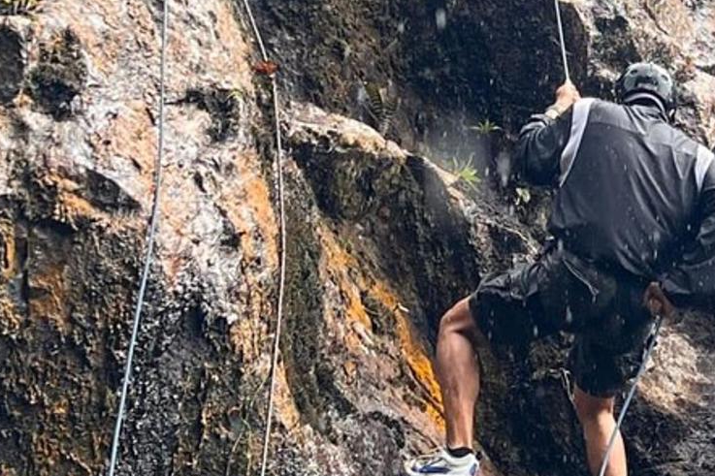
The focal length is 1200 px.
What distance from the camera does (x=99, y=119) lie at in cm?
524

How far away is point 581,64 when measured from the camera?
306 inches

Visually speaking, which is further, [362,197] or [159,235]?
[362,197]

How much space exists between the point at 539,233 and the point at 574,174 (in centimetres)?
154

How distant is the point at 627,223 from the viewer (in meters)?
5.76

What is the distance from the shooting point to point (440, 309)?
22.6 feet

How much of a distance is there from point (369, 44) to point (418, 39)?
387mm

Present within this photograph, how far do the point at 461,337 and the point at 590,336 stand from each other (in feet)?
2.13

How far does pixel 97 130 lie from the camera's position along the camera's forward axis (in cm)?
521

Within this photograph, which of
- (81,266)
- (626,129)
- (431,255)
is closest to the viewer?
(81,266)

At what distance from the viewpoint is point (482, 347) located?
6.80 m

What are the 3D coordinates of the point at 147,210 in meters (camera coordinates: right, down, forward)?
(-0.89, -0.11, 5.10)

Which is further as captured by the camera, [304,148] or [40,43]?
[304,148]

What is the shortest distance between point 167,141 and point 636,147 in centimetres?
228

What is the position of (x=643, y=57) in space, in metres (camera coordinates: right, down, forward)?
(1.93, -1.22, 8.01)

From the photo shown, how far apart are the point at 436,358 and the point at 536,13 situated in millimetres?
2761

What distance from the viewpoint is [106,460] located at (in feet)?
16.1

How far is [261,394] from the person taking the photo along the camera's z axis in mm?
5244

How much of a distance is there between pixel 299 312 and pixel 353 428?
618 mm

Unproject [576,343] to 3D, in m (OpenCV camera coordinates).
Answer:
(1.11, 0.54, 6.01)

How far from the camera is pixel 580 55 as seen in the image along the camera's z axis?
7774mm

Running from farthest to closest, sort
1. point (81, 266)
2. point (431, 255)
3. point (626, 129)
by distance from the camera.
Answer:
point (431, 255), point (626, 129), point (81, 266)

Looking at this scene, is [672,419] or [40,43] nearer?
[40,43]
